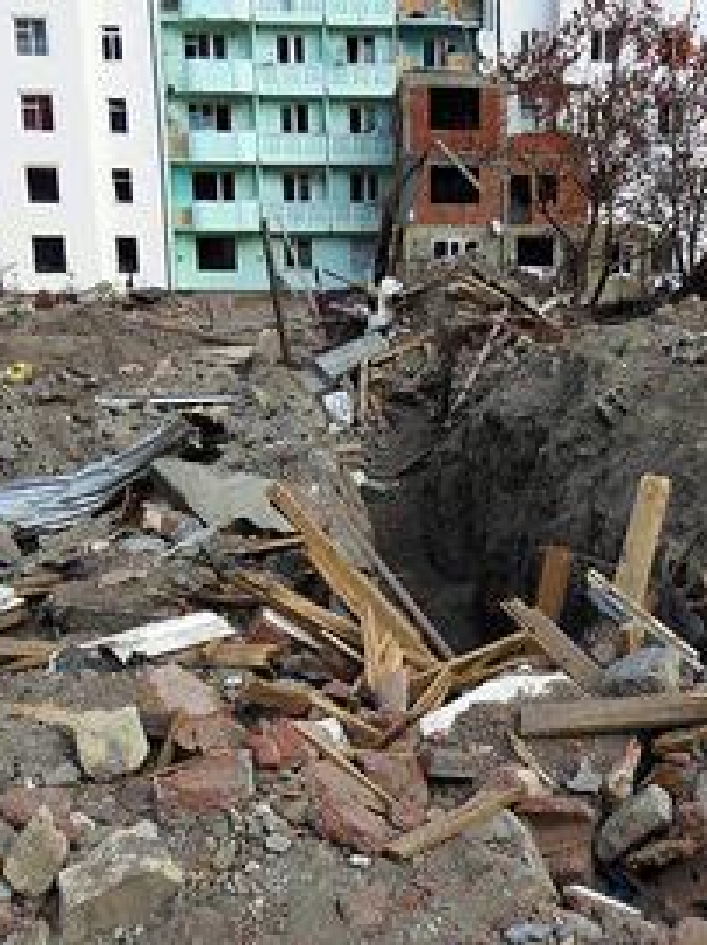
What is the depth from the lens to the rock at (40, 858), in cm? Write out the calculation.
Opposite edges: (53, 813), (12, 890)
Physical span parallel to the image plane ≈ 31.4 cm
Span in pixels = √((53 − 12)² + (890 − 813)²) = 87 px
Focal length ≈ 1080 px
Depth = focal length × physical span ÷ span in pixels = 1080 × 31.4 ÷ 87 = 389.8 cm
